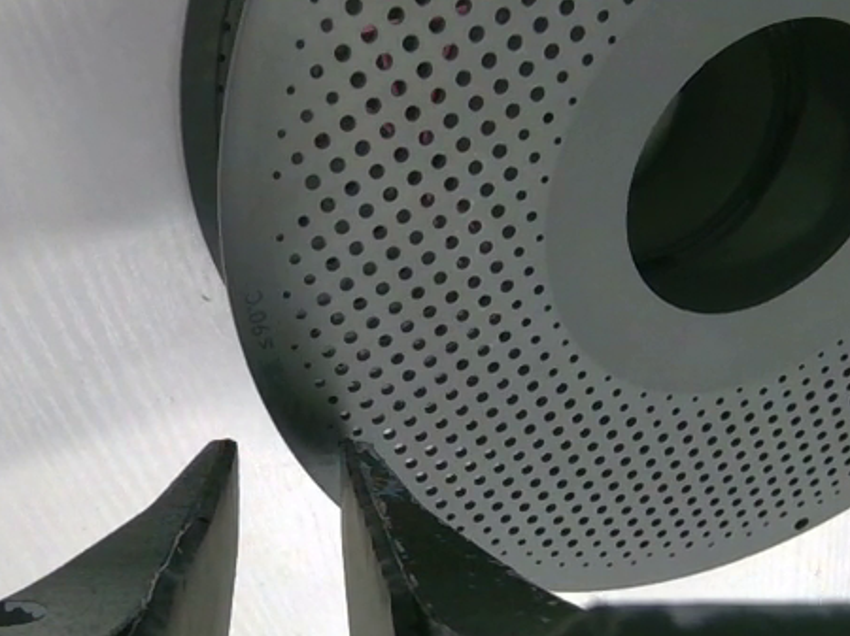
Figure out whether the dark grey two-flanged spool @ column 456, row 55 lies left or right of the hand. Right
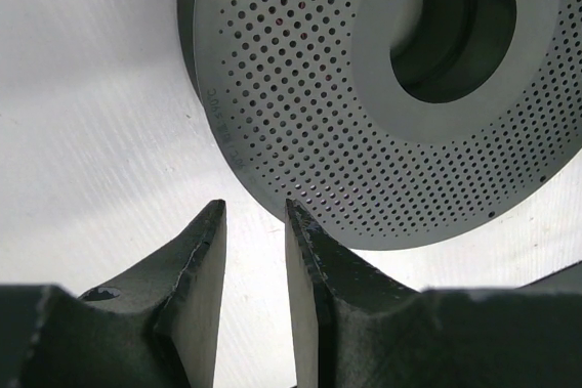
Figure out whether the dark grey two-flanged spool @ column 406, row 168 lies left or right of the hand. Right
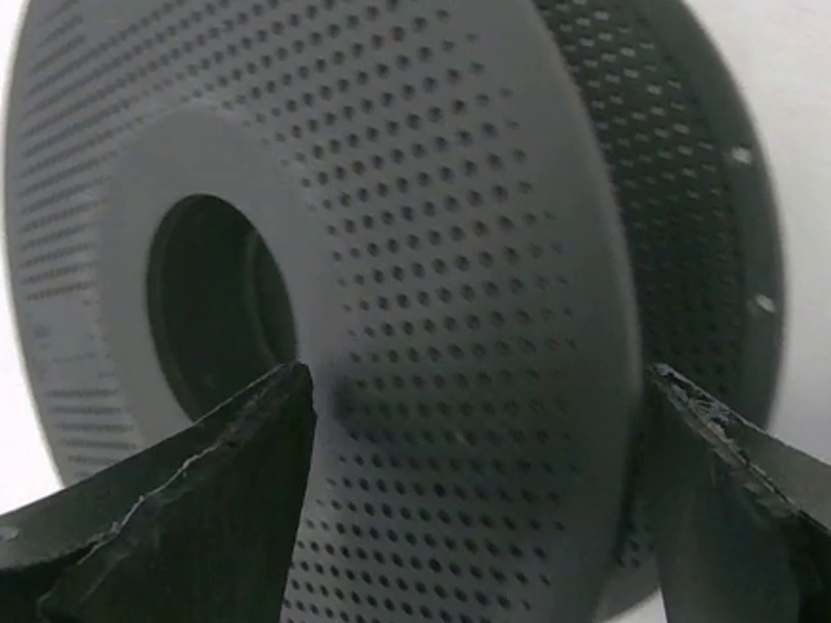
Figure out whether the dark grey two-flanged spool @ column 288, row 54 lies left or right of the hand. Left
